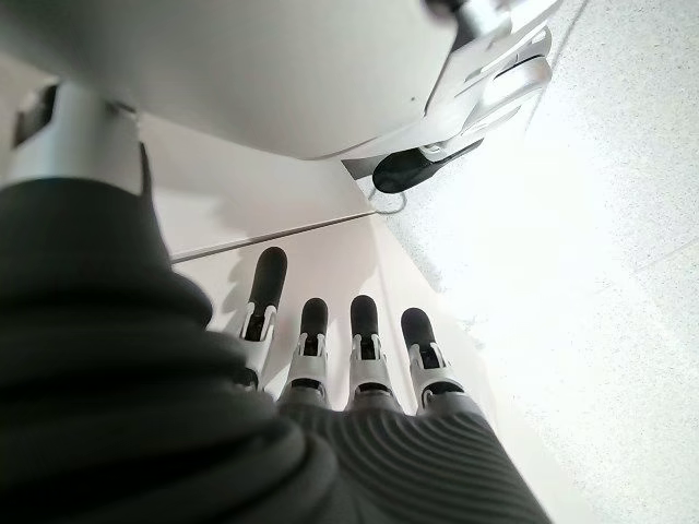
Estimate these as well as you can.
Measured from the camera, the farther of the surface at 261,228 and the surface at 577,127 is the surface at 577,127.
The surface at 519,180 sits 52.1 centimeters from the camera.
From the lens, the surface at 588,70 is about 47.9 centimeters away.
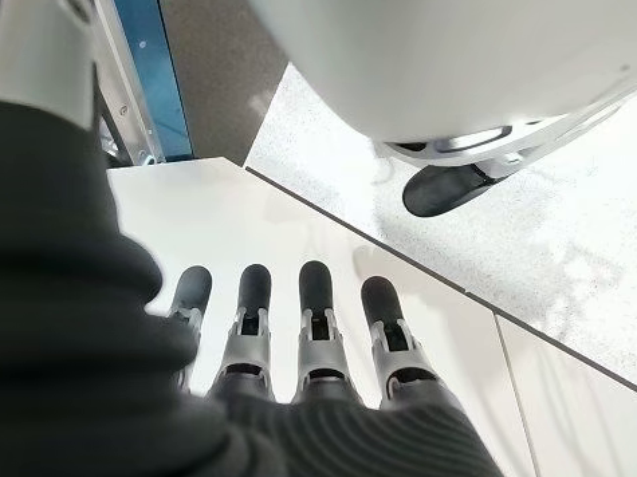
Measured from the camera, the farther of the surface at 555,320 and the surface at 275,252 is the surface at 555,320.
The surface at 578,389 sits 40.2 centimeters from the camera.
From the lens, the surface at 448,359 is about 34.1 centimeters away.
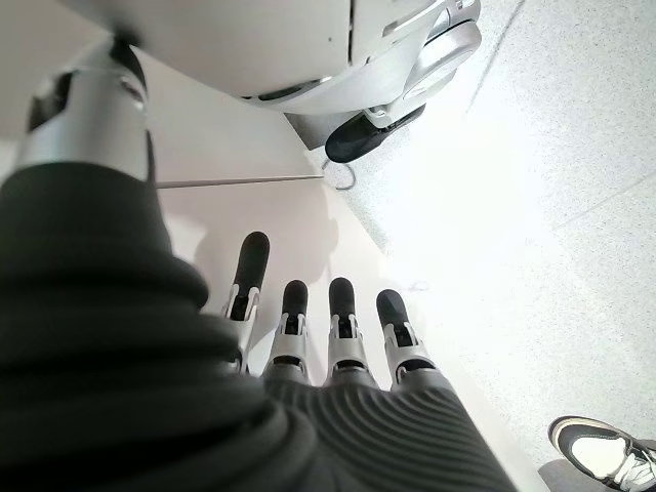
Measured from the camera, the farther of the surface at 598,386 and the surface at 636,74 is the surface at 598,386.
The surface at 304,257 sits 23.3 centimeters from the camera.
From the lens, the surface at 44,36 is about 14.9 centimeters away.
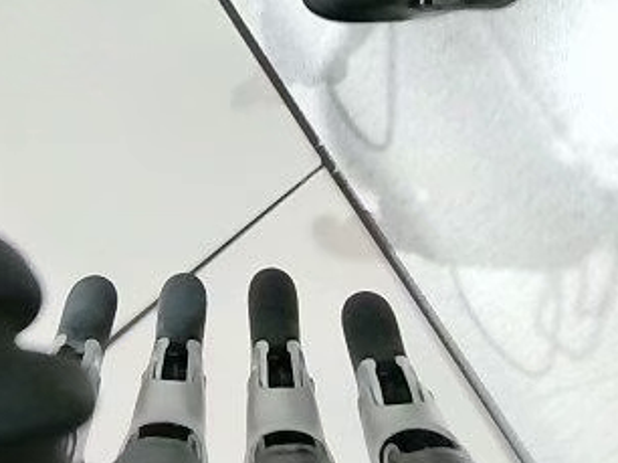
Measured from the camera, the farther of the surface at 493,348 and the surface at 215,227 is the surface at 493,348.
The surface at 114,53 sits 36.1 centimeters from the camera.
From the lens, the surface at 404,41 is about 56.1 centimeters away.
